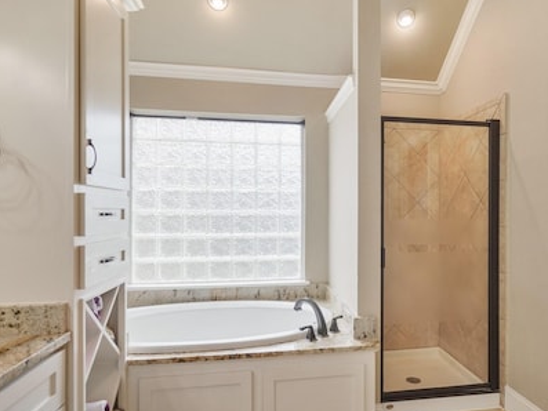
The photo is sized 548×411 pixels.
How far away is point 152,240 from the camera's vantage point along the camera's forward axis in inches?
124

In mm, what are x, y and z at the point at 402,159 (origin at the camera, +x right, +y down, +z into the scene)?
(1044, -374, 3010)

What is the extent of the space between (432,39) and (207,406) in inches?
113

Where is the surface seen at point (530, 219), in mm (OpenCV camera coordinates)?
(1470, 82, 2035)

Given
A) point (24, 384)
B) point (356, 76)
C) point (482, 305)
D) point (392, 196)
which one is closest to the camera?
point (24, 384)

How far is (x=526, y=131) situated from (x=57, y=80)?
7.44 ft

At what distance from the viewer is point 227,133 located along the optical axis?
3.20m

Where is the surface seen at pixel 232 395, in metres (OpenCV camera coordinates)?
(-0.19, 0.92, 1.93)

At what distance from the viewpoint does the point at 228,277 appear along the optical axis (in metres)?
3.19

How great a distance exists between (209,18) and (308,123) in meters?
1.03

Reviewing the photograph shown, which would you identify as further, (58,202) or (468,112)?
(468,112)

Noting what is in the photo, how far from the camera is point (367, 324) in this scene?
6.70 feet

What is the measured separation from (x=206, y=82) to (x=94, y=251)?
1.92m

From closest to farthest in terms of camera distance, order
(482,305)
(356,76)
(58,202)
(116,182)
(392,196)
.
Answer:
(58,202), (116,182), (356,76), (482,305), (392,196)

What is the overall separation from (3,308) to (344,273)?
5.70 feet

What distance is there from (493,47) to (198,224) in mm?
2483

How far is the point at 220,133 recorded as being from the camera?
3.20 m

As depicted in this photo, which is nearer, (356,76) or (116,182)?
(116,182)

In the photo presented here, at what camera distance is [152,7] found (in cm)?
273

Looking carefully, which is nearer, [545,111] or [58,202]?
[58,202]

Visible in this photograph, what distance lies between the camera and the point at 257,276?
3.20m

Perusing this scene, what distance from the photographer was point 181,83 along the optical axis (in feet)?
10.1

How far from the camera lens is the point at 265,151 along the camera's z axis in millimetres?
3220
